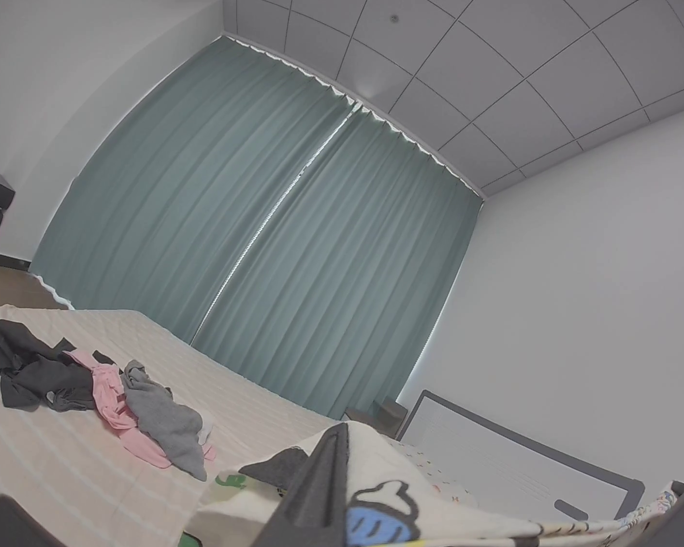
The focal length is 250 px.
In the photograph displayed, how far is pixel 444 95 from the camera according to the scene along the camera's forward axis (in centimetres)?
170.6

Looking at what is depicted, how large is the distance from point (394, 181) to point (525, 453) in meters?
2.137

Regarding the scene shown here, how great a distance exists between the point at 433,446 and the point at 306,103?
282.8 cm

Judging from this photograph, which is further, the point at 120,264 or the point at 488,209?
the point at 488,209

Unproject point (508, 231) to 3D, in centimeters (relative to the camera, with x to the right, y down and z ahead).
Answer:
(135.9, -37.1, 182.1)

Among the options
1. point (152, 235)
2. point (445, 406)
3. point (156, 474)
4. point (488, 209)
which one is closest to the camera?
point (156, 474)

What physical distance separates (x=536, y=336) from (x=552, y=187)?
1.258 metres

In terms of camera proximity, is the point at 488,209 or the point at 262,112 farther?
the point at 488,209

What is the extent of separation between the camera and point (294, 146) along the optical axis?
1.942m

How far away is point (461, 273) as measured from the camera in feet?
6.983

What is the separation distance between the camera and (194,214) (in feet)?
5.507

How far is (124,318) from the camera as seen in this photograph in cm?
103.4

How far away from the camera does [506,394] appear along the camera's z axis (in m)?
1.061

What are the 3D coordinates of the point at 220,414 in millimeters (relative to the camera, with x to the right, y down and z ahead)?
(-458, 516, 792)

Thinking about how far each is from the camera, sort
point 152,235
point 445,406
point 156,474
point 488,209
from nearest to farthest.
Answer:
1. point 156,474
2. point 445,406
3. point 152,235
4. point 488,209

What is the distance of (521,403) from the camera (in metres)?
0.950

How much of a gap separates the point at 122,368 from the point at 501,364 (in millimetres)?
1760

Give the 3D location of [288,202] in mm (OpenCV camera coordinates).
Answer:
(-404, -542, 1872)

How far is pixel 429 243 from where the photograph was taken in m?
2.167

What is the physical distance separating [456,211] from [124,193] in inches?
113.98

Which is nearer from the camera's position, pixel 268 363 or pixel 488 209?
pixel 268 363

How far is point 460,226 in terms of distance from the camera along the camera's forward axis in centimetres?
229.8

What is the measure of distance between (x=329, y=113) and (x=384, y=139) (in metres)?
0.549
